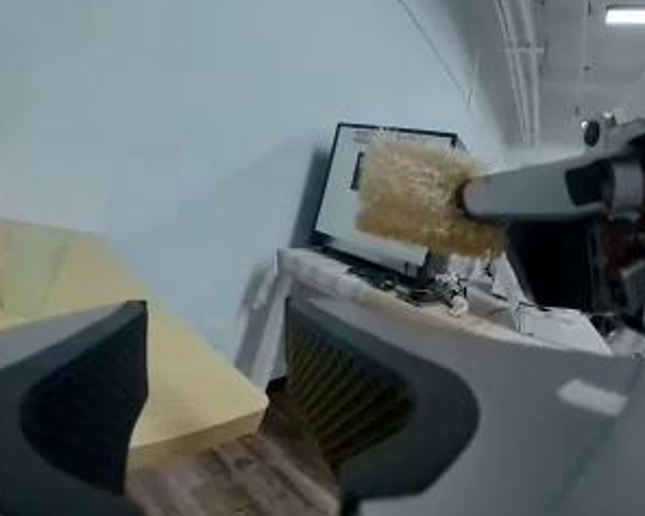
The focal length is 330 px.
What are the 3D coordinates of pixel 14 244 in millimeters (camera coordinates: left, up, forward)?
(322, -13, 260)

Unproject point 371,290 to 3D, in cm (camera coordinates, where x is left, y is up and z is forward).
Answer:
(-13.4, -9.0, 97.1)

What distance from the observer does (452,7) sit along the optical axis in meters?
2.21

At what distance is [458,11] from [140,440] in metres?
3.32

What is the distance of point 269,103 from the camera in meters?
0.98

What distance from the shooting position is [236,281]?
114.1 cm

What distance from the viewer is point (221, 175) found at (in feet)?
3.04

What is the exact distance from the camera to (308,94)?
1116 millimetres

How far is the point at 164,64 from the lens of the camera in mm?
647

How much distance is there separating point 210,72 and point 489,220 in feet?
2.77

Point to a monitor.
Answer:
(347, 190)

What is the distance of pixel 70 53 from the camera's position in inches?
18.10

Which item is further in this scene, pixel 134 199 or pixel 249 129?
pixel 249 129

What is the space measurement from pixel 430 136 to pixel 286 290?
2.206 feet

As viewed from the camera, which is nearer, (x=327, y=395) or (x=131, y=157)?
(x=327, y=395)

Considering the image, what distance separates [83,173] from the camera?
600 mm

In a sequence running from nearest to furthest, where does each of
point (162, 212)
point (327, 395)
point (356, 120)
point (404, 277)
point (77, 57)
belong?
point (327, 395) → point (77, 57) → point (162, 212) → point (404, 277) → point (356, 120)

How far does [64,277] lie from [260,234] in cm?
76.0
